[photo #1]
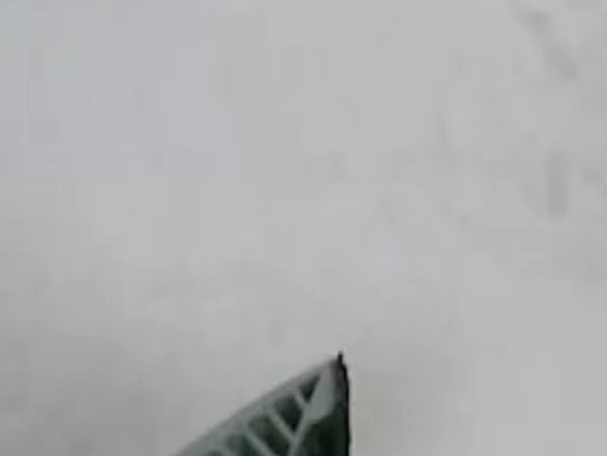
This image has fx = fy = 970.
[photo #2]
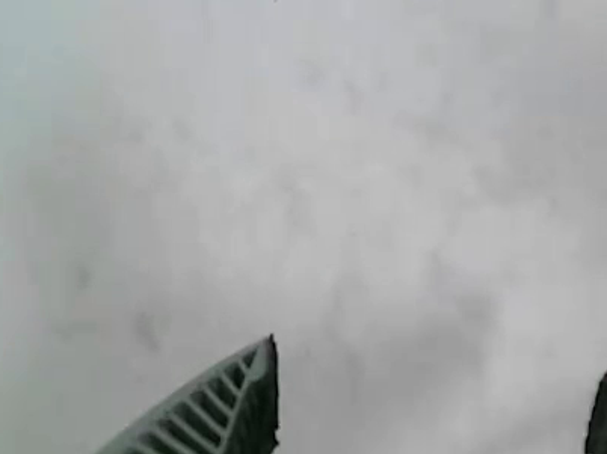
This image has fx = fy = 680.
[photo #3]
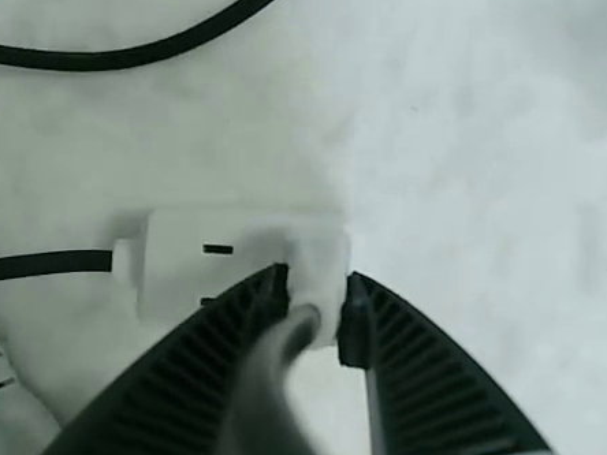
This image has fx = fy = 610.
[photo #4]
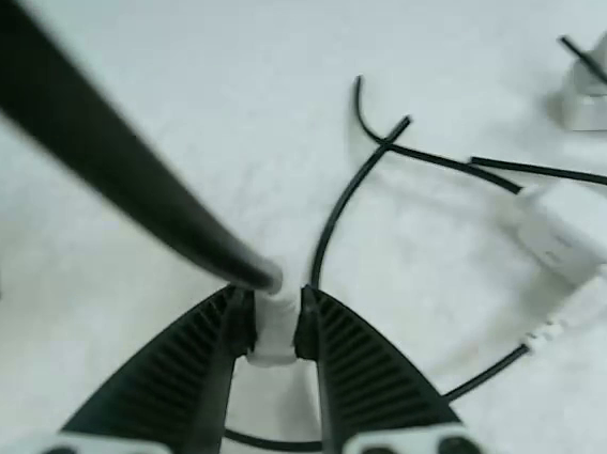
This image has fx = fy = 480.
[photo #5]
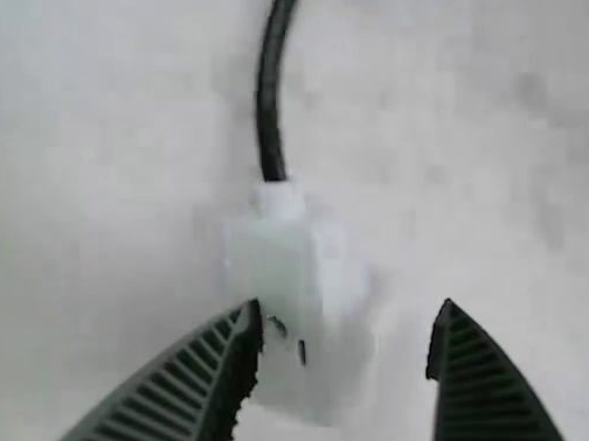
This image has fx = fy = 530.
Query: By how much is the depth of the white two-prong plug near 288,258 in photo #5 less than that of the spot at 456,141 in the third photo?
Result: 30 millimetres
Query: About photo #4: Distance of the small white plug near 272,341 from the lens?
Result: 127 millimetres
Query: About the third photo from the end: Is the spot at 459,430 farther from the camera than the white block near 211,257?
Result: Nope
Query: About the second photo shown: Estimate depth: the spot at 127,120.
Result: 203 millimetres
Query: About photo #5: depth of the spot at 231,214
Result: 128 millimetres
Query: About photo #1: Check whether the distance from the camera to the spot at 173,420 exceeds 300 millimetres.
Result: Nope
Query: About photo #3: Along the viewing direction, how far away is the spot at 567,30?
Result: 151 millimetres
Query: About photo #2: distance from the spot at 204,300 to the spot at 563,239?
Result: 92 millimetres
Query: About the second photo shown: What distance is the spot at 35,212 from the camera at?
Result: 202 millimetres
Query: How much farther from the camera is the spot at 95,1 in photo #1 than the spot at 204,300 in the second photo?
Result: 91 millimetres
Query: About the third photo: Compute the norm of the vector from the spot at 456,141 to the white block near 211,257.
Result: 67 millimetres
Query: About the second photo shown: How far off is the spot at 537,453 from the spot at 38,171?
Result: 157 millimetres
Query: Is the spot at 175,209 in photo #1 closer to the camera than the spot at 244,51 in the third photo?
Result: Nope
